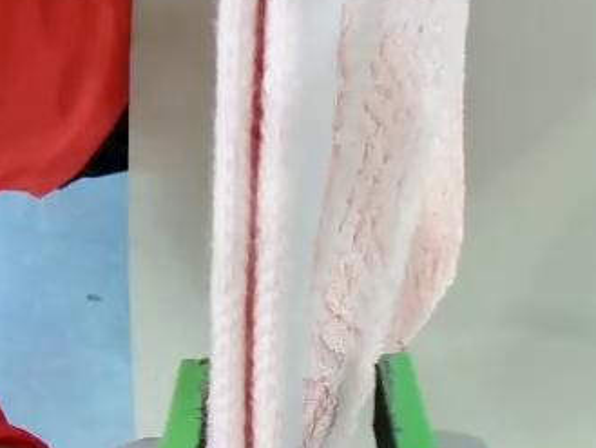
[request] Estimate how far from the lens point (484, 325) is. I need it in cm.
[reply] 51.0
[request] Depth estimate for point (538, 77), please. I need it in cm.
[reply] 45.4
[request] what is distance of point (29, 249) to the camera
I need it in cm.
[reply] 176.8
